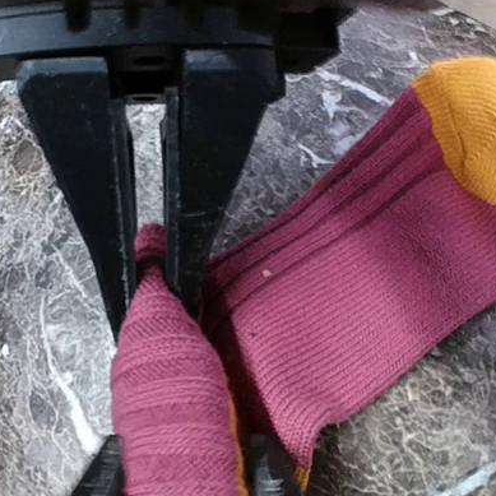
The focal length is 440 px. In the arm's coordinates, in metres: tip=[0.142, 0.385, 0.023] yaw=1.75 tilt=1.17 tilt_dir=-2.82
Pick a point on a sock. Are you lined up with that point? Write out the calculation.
Sock: at (436, 217)
Spot straight below the gripper: (187, 453)
Error right in the picture ~ 0.078 m
Error up in the picture ~ 0.060 m
Picture right, in the arm's axes = (cos(yaw), sin(yaw)) = (cos(1.75), sin(1.75)) = (-0.178, 0.984)
Picture up, in the arm's axes = (-sin(yaw), cos(yaw)) = (-0.984, -0.178)
Move = error right * picture right + error up * picture up = 0.078 * (-0.178, 0.984) + 0.060 * (-0.984, -0.178) = (-0.073, 0.066) m
Target = tip + move = (0.142, 0.385) + (-0.073, 0.066) = (0.069, 0.451) m
Distance to move = sqrt((-0.073)**2 + 0.066**2) = 0.098 m
Lined up (within 0.02 m)? 0.098 >= 0.02, so no
